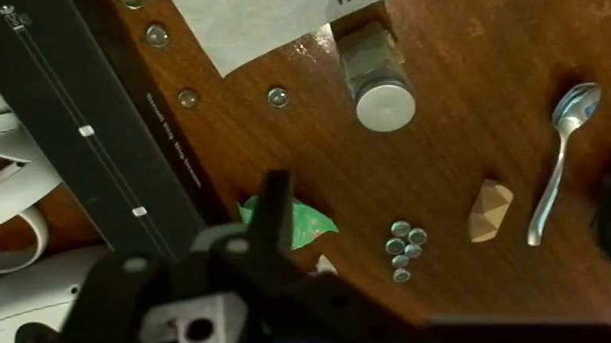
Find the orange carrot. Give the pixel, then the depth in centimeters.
No orange carrot in view, so I can't say.
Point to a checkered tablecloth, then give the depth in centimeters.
I don't see the checkered tablecloth anywhere in the frame.
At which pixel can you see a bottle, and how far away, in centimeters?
[369, 55], 41.9 centimetres
